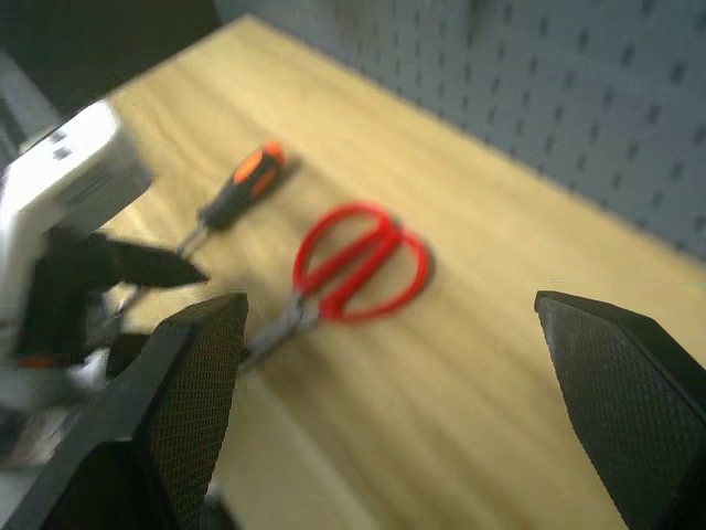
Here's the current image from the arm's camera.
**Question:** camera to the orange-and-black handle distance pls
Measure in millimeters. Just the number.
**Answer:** 363

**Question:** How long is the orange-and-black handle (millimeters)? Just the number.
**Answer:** 95

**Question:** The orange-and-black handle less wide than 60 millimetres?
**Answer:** yes

